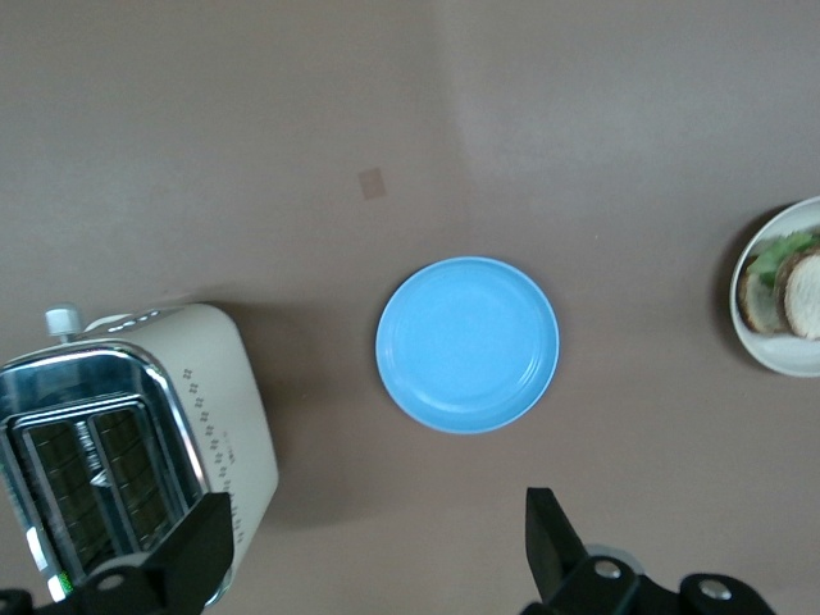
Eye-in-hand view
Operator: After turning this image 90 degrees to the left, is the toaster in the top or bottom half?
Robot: Bottom
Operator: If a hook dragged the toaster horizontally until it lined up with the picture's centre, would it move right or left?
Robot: Right
